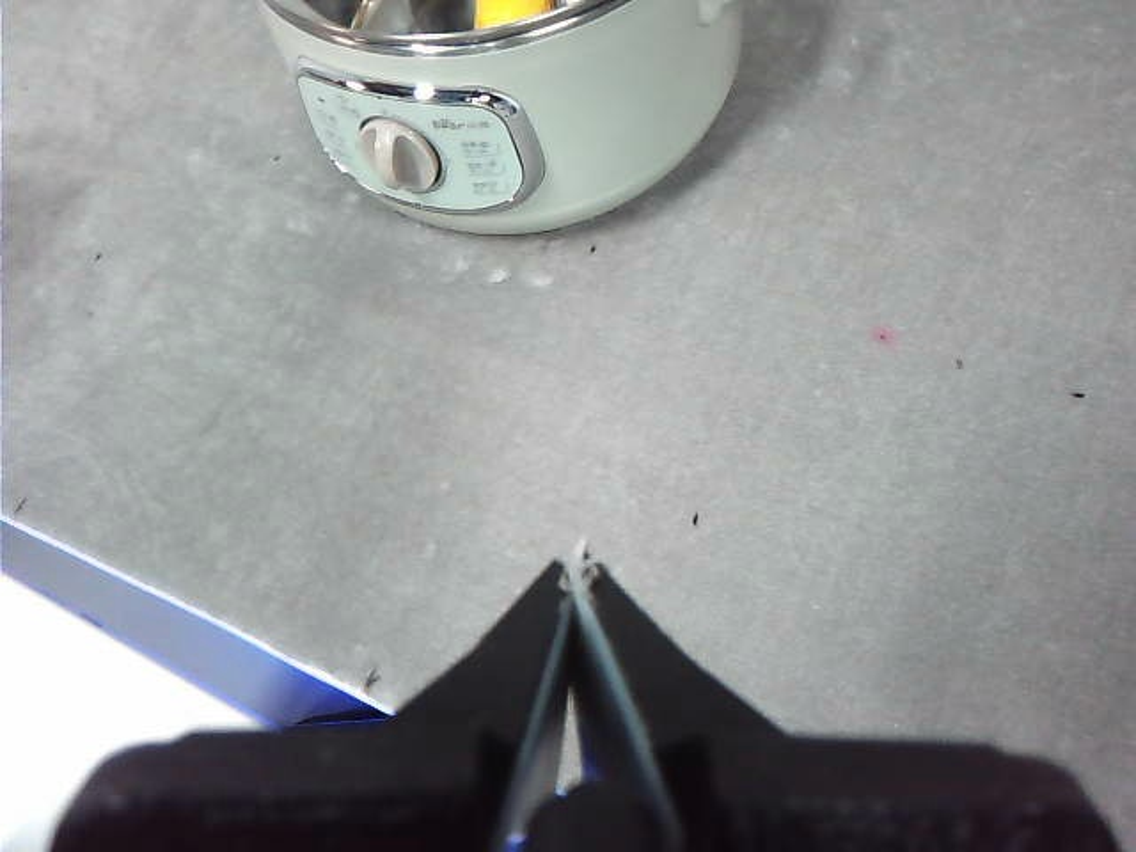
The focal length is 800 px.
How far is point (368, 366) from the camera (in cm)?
42.5
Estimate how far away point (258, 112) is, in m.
0.514
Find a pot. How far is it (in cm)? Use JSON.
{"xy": [535, 107], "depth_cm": 35.1}
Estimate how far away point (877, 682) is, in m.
0.329
